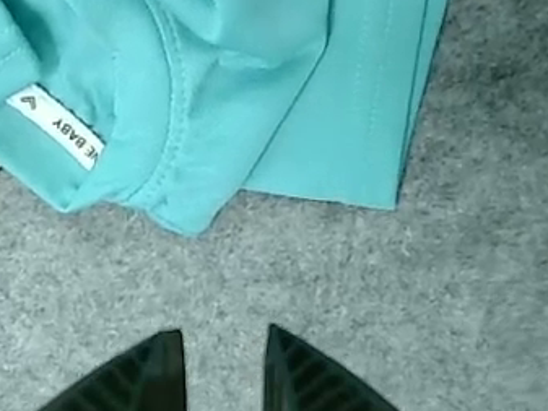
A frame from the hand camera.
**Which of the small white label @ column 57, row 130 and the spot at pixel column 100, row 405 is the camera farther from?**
the small white label @ column 57, row 130

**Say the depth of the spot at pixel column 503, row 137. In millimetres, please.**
~230 mm

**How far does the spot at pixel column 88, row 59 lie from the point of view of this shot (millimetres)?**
~225 mm

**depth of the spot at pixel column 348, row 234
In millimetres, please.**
~239 mm

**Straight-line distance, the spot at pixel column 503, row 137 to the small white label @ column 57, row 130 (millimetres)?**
~140 mm

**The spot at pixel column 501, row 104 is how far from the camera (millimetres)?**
~229 mm

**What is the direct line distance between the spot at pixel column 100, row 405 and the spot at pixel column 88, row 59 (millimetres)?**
~142 mm

